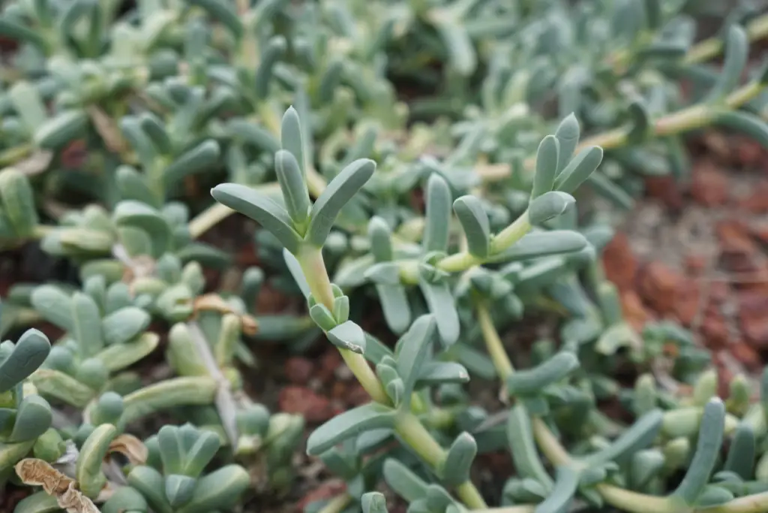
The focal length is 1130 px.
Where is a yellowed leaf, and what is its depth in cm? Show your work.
Position in the image: (225, 309)
Edge pixels: (196, 297), (258, 327)
Size in pixels = √((258 - 196)² + (327 - 297)²) = 69 px
Actual size ≈ 1.8 cm
Depth = focal length × actual size / size in pixels = 1130 × 1.8 / 69 = 29.5 cm
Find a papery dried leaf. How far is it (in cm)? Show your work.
Position in the image: (43, 476)
Edge pixels: (16, 463), (68, 487)
Size in pixels = √((68 - 16)² + (487 - 463)²) = 57 px
Actual size ≈ 1.3 cm
Depth = focal length × actual size / size in pixels = 1130 × 1.3 / 57 = 25.8 cm
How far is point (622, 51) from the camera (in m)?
0.37
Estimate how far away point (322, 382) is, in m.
0.33
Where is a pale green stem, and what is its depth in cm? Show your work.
Position in the image: (327, 299)
Edge pixels: (302, 247), (382, 404)
Size in pixels = √((382 - 302)² + (404 - 247)²) = 176 px
Actual size ≈ 3.8 cm
Depth = focal length × actual size / size in pixels = 1130 × 3.8 / 176 = 24.4 cm
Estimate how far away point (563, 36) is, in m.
0.37
